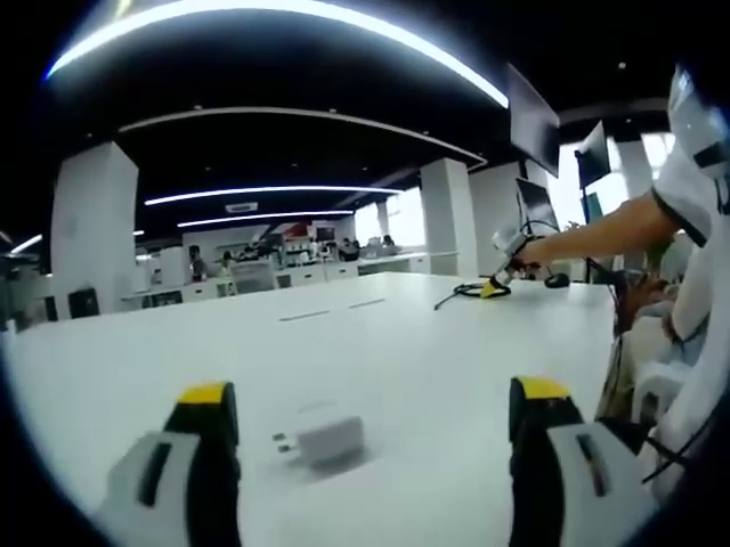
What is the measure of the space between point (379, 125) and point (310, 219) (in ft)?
12.410

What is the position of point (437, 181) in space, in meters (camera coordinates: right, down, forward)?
(1.419, -1.903, 4.646)

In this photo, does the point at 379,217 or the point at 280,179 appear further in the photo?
the point at 379,217

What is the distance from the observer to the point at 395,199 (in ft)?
20.222

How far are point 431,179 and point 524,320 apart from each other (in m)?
4.971

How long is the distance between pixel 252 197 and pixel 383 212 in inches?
134.68

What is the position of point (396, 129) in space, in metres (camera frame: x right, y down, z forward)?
(0.411, -2.205, 3.214)

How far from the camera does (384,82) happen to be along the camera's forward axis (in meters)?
2.202

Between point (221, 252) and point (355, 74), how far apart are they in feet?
17.678

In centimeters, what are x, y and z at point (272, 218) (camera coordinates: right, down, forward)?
(-264.7, -147.5, 603.2)

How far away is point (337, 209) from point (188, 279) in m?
4.880

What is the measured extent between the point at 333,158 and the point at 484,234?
146.39 inches

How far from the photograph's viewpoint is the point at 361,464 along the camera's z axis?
13.3 centimetres

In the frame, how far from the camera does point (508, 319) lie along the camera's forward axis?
394 millimetres

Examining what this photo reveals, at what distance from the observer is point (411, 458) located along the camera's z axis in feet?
0.439

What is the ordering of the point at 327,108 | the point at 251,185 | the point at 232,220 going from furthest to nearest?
1. the point at 232,220
2. the point at 251,185
3. the point at 327,108

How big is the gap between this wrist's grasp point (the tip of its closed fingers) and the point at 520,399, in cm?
8.2

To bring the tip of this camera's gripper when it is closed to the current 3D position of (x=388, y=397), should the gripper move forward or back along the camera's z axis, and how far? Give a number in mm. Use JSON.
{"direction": "forward", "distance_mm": 100}

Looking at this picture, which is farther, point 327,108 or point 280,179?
point 280,179

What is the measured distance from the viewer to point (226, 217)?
535.1 centimetres

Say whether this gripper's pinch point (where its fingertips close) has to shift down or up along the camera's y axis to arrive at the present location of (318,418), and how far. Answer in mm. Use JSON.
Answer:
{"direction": "down", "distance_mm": 50}

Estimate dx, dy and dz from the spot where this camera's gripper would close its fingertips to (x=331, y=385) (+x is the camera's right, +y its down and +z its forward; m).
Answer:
(-0.042, 0.081, 0.130)

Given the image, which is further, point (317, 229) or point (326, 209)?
point (326, 209)

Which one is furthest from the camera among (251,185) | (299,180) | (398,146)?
(299,180)

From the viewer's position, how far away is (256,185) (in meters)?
4.581

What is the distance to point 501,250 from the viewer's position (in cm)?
53.6

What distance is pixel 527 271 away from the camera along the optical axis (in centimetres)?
50.4
